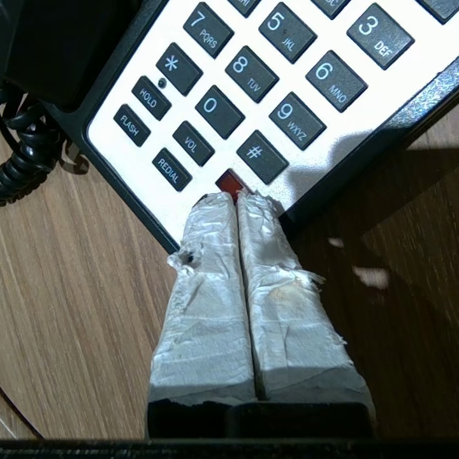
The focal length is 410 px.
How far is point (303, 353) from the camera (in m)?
0.076
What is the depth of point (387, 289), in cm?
15.6
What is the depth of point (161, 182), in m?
0.153
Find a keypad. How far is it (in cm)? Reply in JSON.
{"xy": [249, 72], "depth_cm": 12.9}
